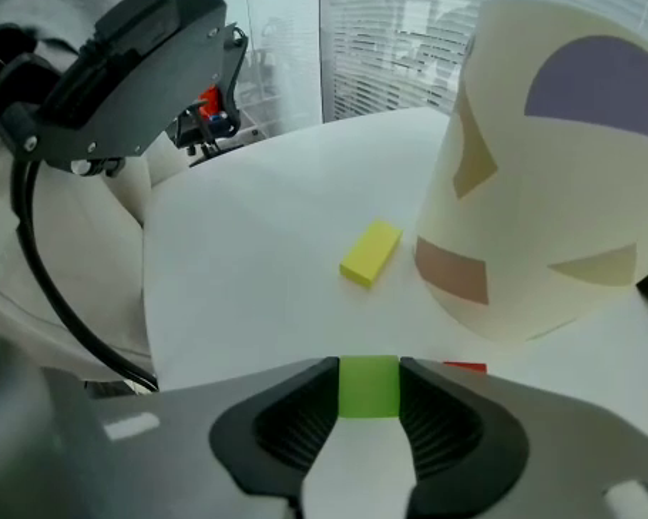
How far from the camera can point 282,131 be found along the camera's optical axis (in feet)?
4.882

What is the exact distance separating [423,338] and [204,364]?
0.163 metres

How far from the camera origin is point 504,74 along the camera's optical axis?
0.159 ft

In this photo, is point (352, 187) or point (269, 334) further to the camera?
point (352, 187)

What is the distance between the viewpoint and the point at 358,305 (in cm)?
16.2

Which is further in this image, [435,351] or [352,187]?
[352,187]

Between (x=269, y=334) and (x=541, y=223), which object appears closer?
(x=541, y=223)

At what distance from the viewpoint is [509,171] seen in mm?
64

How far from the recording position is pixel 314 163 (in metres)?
0.283

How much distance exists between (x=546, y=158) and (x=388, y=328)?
0.139 m

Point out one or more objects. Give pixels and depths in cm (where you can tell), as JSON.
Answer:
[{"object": "green block", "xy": [369, 385]}, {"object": "yellow block", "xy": [372, 253], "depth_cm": 17.1}, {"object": "container", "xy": [583, 173]}]

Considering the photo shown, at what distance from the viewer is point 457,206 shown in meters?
0.102

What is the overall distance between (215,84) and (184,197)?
162.4 cm

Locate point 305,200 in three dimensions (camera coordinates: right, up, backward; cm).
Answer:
(-2.2, 6.5, -23.7)

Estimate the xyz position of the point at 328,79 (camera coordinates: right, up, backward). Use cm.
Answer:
(-1.5, 74.0, -73.9)

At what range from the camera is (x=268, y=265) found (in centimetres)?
19.2

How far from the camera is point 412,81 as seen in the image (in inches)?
18.19

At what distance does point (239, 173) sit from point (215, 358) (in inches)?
9.17
